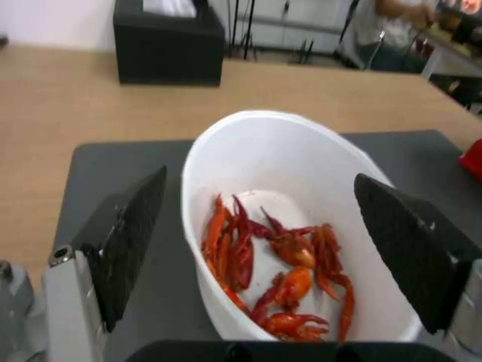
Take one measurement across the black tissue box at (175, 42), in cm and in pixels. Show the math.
Real span ≈ 20.4 cm
Edges: (115, 42), (224, 42)
Span in pixels = 224 − 115 = 109 px
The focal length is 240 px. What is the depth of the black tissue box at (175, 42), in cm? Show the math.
Depth = focal length × real span ÷ span in pixels = 240 × 20.4 ÷ 109 = 44.9 cm
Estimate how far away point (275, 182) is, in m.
0.359
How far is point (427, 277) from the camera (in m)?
0.083
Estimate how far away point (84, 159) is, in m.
0.357
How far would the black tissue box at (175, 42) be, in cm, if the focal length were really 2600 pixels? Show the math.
Depth = focal length × real span ÷ span in pixels = 2600 × 20.4 ÷ 109 = 486.6 cm
